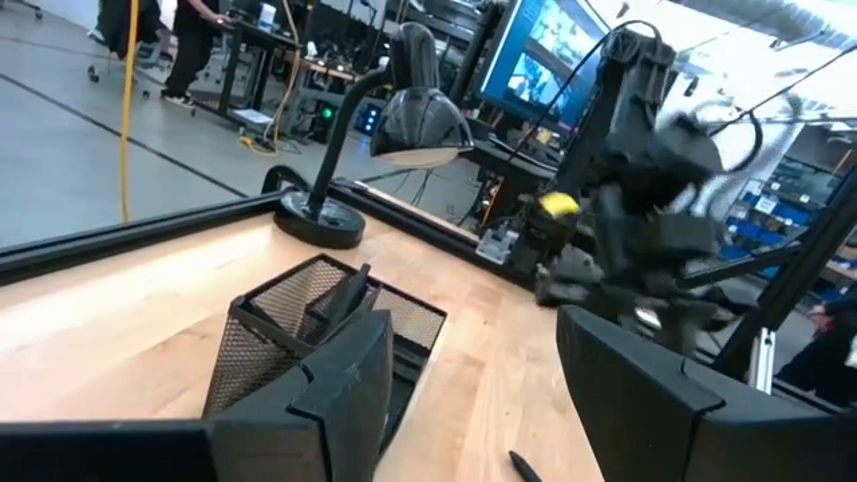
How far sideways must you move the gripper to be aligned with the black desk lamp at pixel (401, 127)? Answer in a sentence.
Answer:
Seen from the wrist camera, the black desk lamp at pixel (401, 127) is offset from the fingertips by 5 cm left.
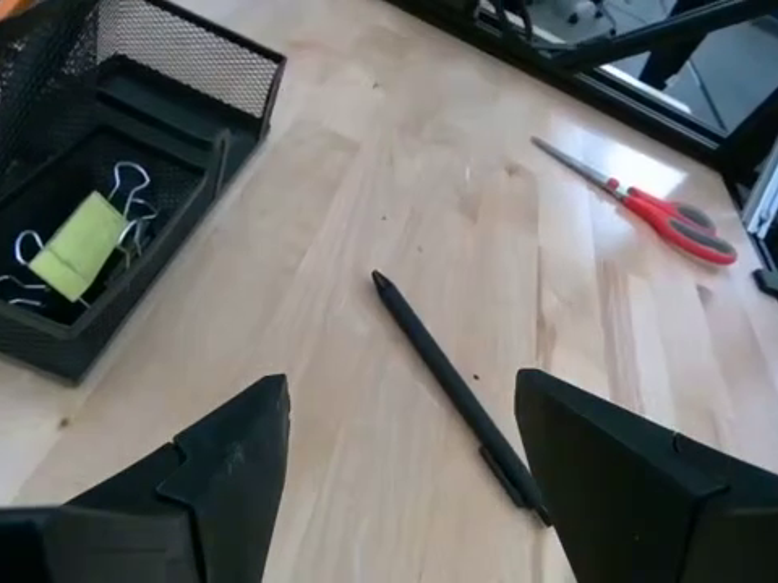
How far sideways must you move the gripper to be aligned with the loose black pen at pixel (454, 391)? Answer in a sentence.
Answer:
Seen from the wrist camera, the loose black pen at pixel (454, 391) is offset from the fingertips by 4 cm right.
